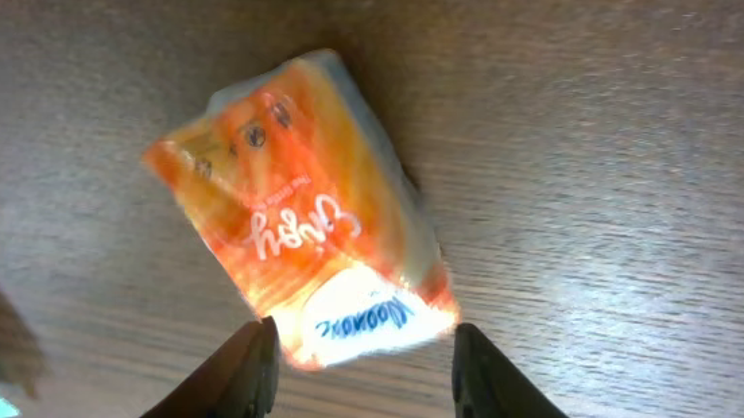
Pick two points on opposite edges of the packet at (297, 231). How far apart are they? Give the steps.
Real size ≈ 5.2 cm
Edges: (229, 273), (401, 168)
Size in pixels = sqrt((401 - 229)^2 + (273 - 168)^2) = 202 px
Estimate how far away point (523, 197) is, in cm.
12.1
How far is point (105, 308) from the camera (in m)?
0.171
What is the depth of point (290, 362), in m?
0.165
